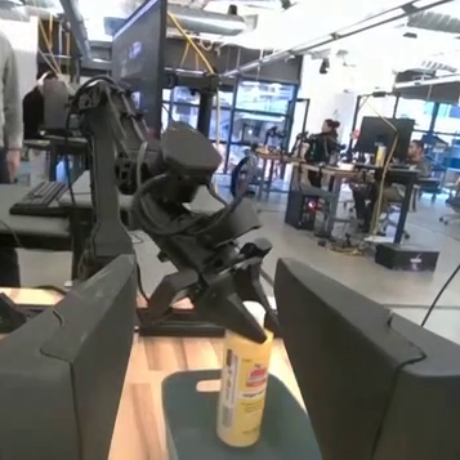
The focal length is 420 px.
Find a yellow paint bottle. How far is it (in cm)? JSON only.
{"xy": [241, 385], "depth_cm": 44.0}
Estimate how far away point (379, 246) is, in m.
4.33
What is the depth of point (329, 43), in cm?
528.9
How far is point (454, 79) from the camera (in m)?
5.24
